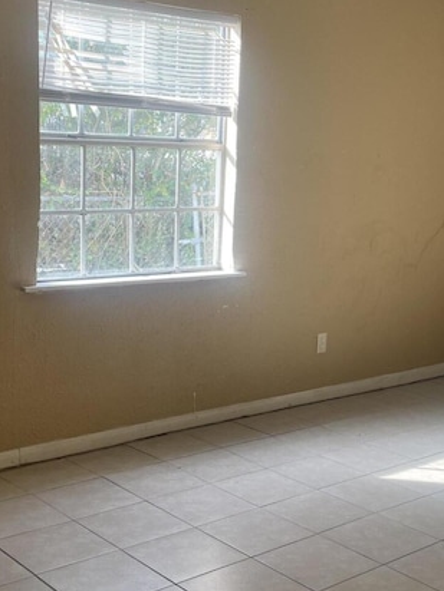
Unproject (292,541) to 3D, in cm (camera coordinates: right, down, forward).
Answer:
(26, 90, 326)

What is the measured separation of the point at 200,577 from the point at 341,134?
270 centimetres

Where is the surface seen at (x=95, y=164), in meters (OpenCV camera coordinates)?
(-0.55, -0.57, 3.98)

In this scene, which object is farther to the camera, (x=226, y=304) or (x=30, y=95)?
(x=226, y=304)

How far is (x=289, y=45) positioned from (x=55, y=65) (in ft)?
4.24

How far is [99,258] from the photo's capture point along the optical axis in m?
4.09

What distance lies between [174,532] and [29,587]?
607mm

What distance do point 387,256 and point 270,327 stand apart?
97 cm

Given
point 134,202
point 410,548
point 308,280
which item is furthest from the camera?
point 308,280

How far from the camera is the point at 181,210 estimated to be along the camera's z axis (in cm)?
431

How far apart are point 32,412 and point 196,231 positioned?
1172mm

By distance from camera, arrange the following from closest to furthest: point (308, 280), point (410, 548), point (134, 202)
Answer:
1. point (410, 548)
2. point (134, 202)
3. point (308, 280)

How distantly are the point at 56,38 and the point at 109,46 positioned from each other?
0.25 meters

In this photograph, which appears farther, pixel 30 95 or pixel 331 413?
pixel 331 413

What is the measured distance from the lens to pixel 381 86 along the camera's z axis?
499 centimetres

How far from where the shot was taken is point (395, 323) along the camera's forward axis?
17.7ft

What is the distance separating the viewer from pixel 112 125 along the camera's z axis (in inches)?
157

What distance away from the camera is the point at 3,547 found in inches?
124

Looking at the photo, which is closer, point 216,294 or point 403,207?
point 216,294

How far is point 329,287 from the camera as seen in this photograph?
4.98 meters

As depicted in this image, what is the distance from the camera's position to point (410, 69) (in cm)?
511

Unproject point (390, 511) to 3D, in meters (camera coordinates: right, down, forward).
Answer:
(0.67, 0.86, 3.56)

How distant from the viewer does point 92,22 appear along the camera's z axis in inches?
152
